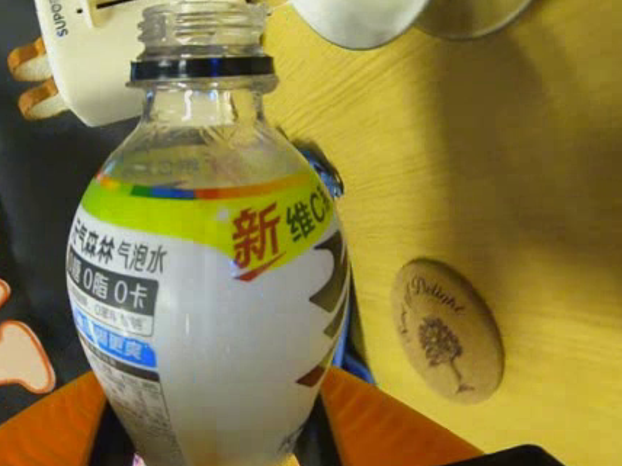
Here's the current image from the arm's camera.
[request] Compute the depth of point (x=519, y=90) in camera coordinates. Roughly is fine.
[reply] 14 cm
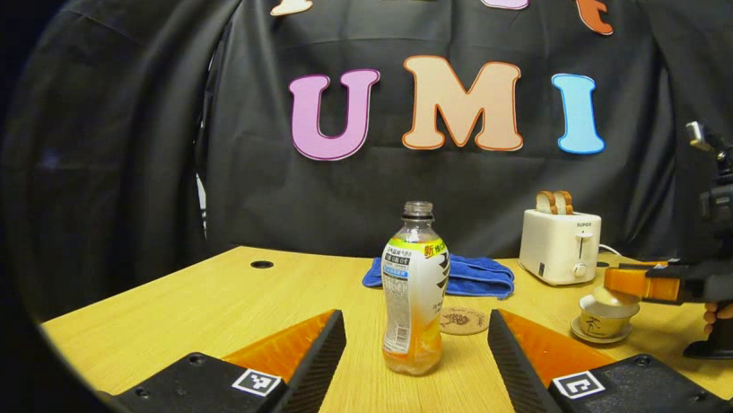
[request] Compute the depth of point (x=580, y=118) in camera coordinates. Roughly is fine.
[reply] 64 cm
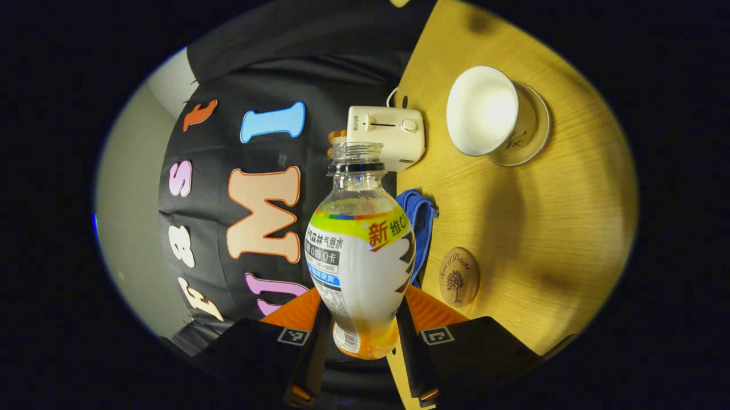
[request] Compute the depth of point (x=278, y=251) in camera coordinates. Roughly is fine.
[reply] 53 cm
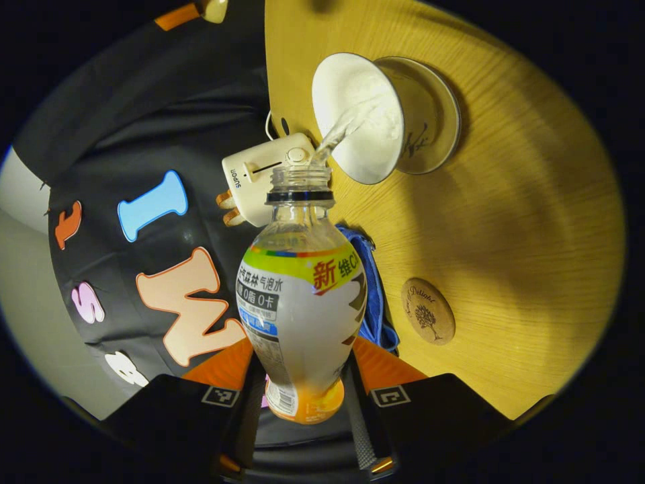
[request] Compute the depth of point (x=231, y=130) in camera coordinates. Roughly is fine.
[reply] 54 cm
